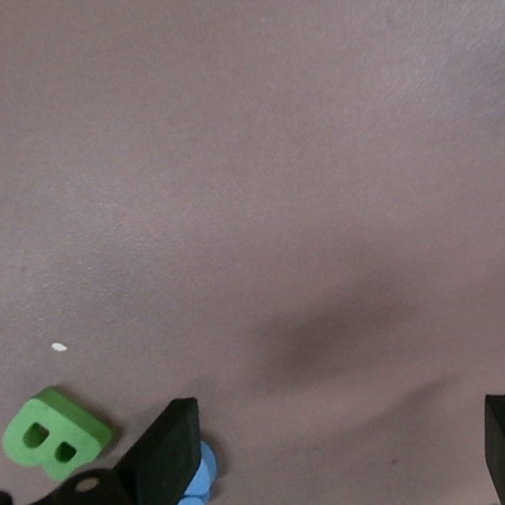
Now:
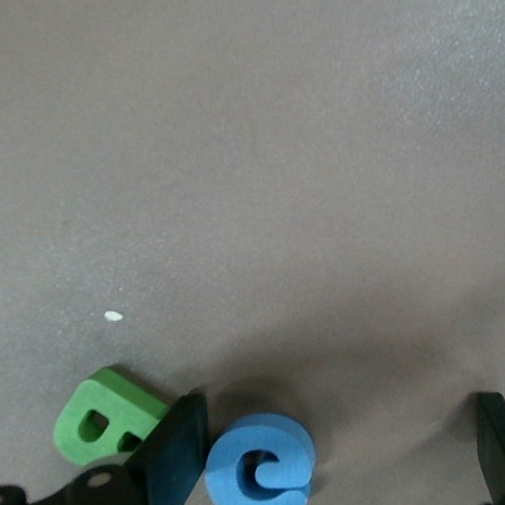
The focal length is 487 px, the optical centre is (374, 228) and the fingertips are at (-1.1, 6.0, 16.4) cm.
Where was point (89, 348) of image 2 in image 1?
[36, 372]
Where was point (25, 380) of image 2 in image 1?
out of view
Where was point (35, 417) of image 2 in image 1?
out of view
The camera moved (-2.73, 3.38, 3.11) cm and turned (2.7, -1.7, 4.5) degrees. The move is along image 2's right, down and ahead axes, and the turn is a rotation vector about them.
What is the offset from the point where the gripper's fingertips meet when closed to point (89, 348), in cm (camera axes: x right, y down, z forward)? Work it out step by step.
Match in image 1: (36, 372)
Lens distortion: small
With the camera's turn undone = (36, 372) rotated by (-2.7, 1.7, -4.5) degrees = (65, 420)
Parallax in y = 420 − 348 = 72 px
Pixels from centre = 420 − 228 = 192 px
Depth = (focal length × move down − pixels from centre × move ahead) ÷ parallax = (487 × 3.38 − 192 × 3.11) ÷ 72 = (1646.06 − 597.12) ÷ 72 = 1048.94 ÷ 72 = 14.6 cm
Right of the camera = (x − centre x) × depth ÷ focal length = (89 − 374) × 14.6 ÷ 487 = -8.5 cm
Down from the camera = (y − centre y) × depth ÷ focal length = (348 − 228) × 14.6 ÷ 487 = 3.6 cm
Offset = (right, down, depth) − fingertips = (-8.5, 3.6, 14.6) − (-1.1, 6.0, 16.4) = (-7.4, -2.4, -1.8) cm
Between the fingers? no
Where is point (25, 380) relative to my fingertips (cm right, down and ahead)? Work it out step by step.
Match in image 1: out of view, so can't triangulate
Estimated depth ≈ 14.7 cm
Right of the camera ≈ -10.7 cm
Down from the camera ≈ 4.6 cm
Offset = (right, down, depth) − fingertips = (-10.7, 4.6, 14.7) − (-1.1, 6.0, 16.4) = (-9.6, -1.4, -1.7) cm
Between the fingers? no
